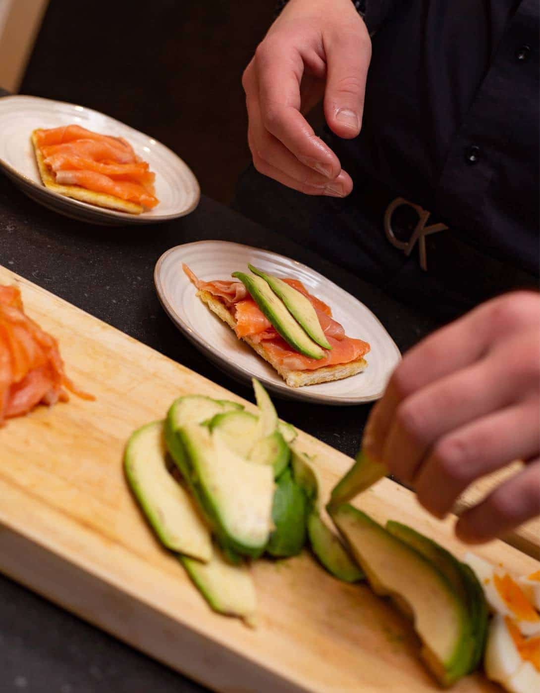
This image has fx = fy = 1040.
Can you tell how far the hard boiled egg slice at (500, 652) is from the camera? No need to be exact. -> 53 cm
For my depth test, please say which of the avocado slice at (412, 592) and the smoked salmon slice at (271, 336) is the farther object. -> The smoked salmon slice
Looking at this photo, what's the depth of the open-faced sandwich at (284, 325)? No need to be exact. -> 71 cm
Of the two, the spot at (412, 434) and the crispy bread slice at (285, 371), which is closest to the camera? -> The spot at (412, 434)
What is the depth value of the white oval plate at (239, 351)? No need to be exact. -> 71 cm
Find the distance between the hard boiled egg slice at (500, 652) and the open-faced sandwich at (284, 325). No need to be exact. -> 27 cm
